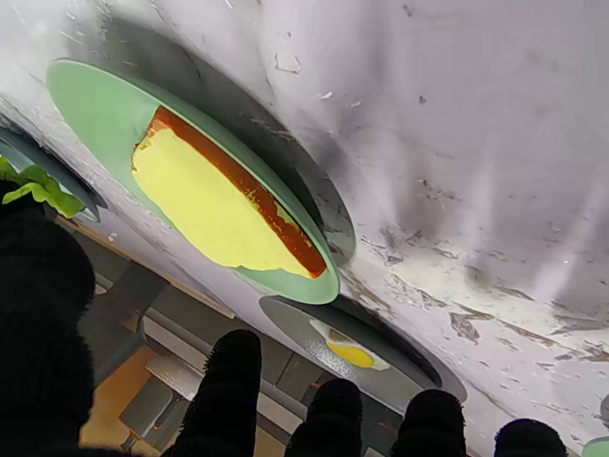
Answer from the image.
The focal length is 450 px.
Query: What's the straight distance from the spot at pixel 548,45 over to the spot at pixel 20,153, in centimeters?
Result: 55.5 cm
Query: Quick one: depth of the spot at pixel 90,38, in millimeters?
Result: About 213 mm.
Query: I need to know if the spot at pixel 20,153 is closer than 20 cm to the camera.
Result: no
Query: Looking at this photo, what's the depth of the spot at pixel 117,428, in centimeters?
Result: 73.8 cm, roughly.
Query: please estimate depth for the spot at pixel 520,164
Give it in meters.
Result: The camera is 0.117 m from the spot at pixel 520,164.
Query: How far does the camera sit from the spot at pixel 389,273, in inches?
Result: Somewhere near 8.6 in.
